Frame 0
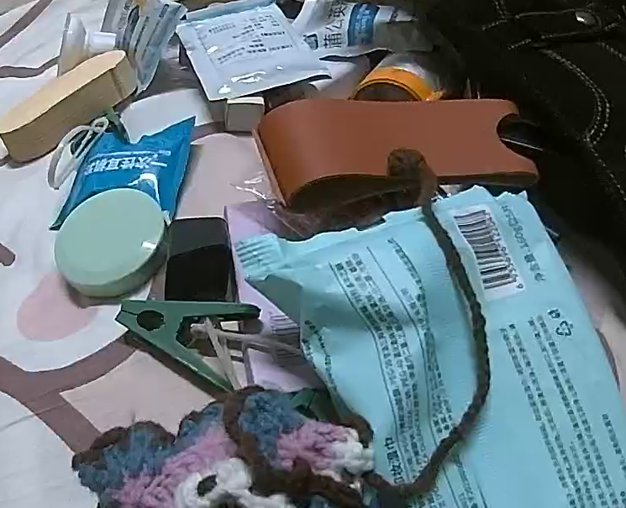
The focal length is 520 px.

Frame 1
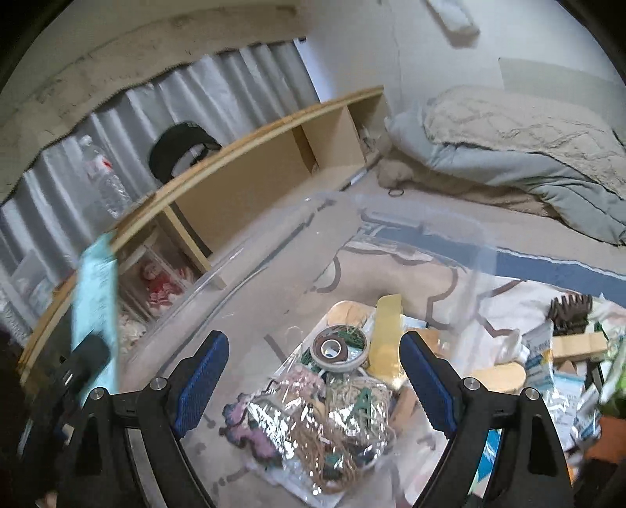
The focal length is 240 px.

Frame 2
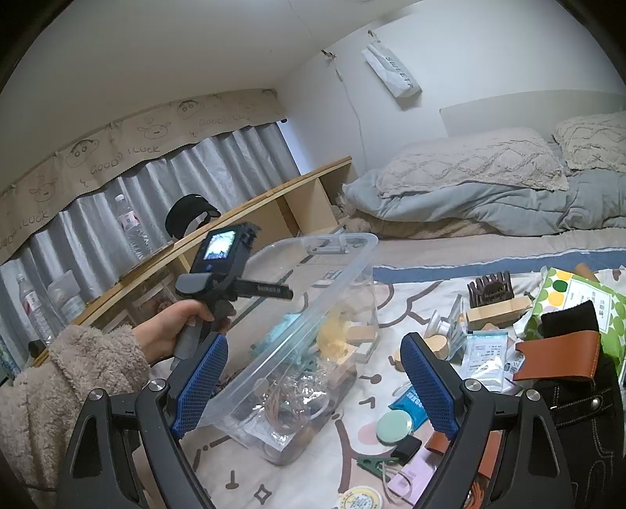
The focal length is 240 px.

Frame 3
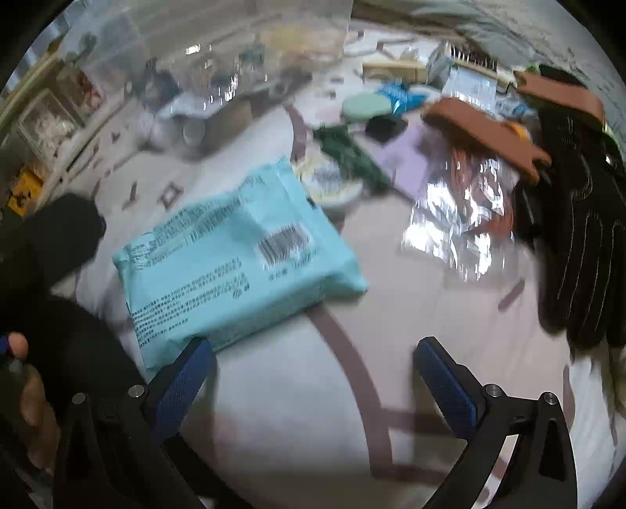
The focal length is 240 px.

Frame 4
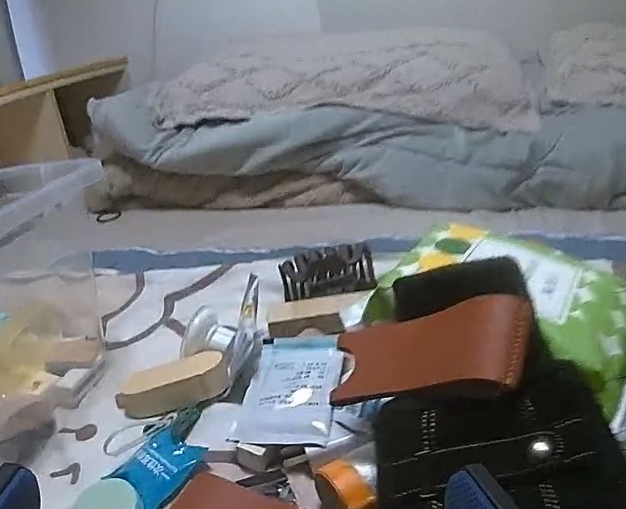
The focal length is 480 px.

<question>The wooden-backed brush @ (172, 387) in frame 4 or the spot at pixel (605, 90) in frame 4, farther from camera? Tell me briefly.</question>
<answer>Probably the spot at pixel (605, 90) in frame 4.</answer>
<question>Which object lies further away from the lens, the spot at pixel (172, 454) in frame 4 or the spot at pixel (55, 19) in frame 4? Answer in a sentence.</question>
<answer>The spot at pixel (55, 19) in frame 4 is further away.</answer>
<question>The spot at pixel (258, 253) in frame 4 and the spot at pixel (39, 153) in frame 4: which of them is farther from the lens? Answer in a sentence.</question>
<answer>The spot at pixel (39, 153) in frame 4 is the farther one.</answer>
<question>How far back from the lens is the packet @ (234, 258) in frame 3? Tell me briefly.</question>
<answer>Looks like 12.8 centimetres.</answer>
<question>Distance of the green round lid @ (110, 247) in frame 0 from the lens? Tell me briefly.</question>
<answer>19.8 centimetres or so.</answer>
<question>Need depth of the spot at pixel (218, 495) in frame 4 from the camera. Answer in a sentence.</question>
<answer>Its depth is about 21.6 centimetres.</answer>
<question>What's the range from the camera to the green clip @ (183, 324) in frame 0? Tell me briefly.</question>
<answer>17.5 centimetres or so.</answer>
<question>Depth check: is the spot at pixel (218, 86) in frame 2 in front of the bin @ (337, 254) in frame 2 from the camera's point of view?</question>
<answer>No</answer>
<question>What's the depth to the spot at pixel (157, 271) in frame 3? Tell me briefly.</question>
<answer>Roughly 12.9 centimetres from the viewpoint.</answer>
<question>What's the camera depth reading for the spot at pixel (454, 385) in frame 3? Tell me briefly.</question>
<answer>Estimated at 6.9 centimetres.</answer>
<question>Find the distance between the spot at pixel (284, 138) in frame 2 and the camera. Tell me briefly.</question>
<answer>Around 129.5 centimetres.</answer>
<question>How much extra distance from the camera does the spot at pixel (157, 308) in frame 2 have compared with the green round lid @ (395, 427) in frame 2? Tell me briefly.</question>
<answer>Approximately 40.7 centimetres.</answer>
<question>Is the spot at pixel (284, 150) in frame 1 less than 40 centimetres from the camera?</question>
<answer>No</answer>
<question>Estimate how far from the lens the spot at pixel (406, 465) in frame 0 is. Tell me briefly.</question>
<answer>11.9 centimetres, roughly.</answer>
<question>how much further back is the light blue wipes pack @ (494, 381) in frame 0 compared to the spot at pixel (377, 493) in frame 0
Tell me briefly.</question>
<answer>3.1 centimetres farther.</answer>
